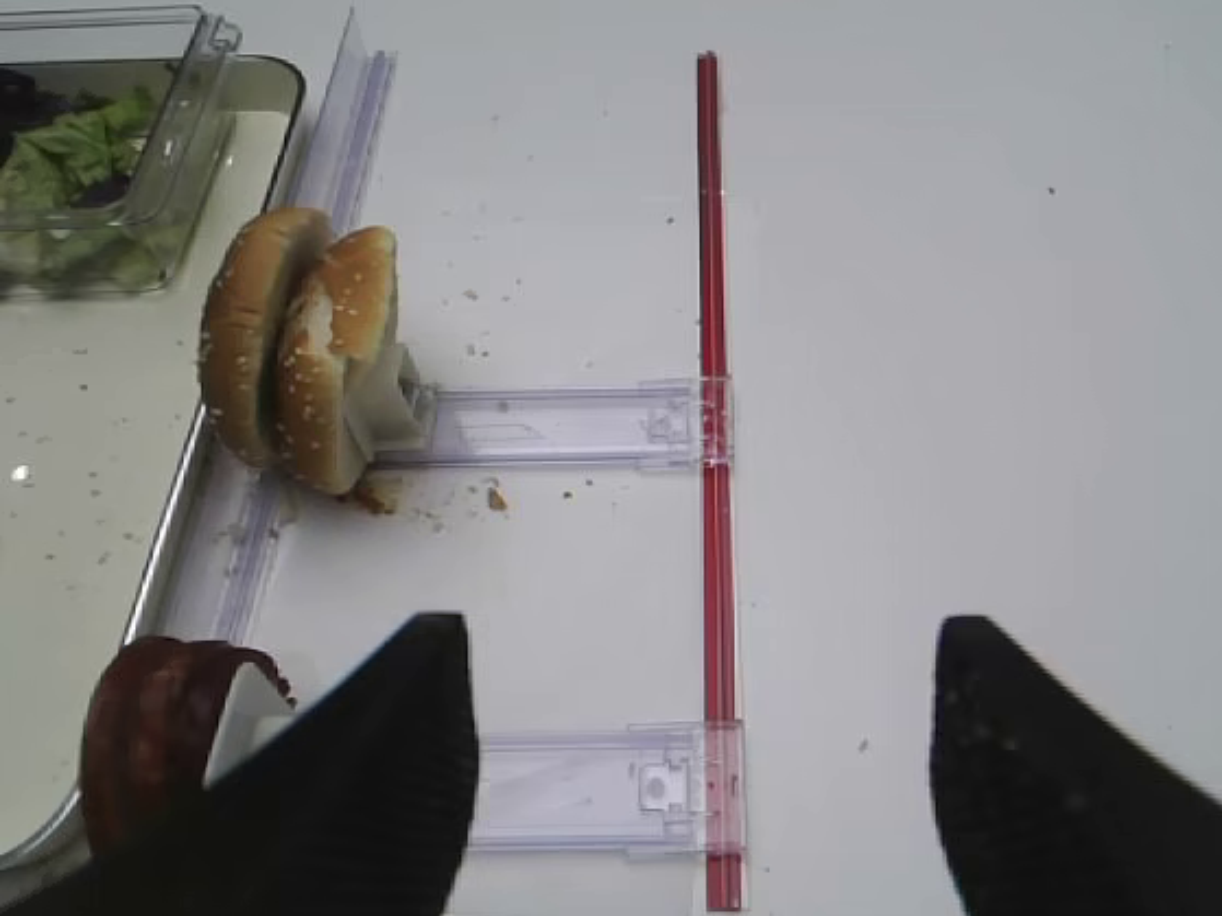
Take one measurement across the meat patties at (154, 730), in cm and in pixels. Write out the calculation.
Real span ≈ 3.7 cm
Edge pixels: (99, 681), (201, 773)
Apparent span = √((201 - 99)² + (773 - 681)²) = 137 px
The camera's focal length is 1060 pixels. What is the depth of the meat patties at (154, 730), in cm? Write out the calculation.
Distance = focal length × real span / apparent span = 1060 × 3.7 / 137 = 28.6 cm
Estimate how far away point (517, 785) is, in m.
0.33
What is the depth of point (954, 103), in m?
0.52
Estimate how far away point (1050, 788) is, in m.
0.08
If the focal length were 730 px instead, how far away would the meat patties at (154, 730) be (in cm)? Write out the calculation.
Distance = focal length × real span / apparent span = 730 × 3.7 / 137 = 19.7 cm
